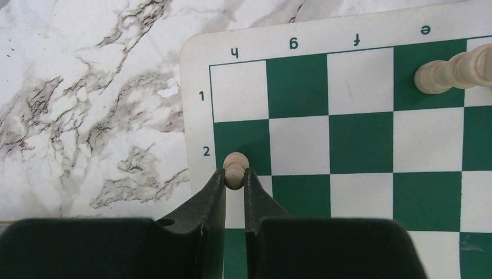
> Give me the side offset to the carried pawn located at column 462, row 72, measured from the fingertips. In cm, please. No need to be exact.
right: 10
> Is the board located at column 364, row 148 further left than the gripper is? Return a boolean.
False
